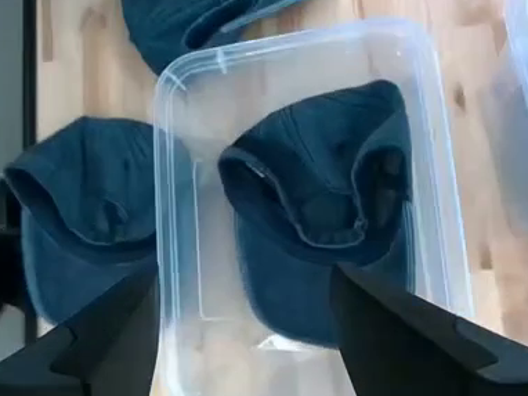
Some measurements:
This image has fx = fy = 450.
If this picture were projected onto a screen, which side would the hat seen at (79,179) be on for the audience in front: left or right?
Left

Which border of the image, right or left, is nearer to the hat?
Left

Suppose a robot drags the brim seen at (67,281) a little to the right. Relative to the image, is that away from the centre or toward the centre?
Toward the centre

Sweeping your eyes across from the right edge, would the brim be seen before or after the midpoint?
After

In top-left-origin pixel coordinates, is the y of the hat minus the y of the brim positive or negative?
Negative

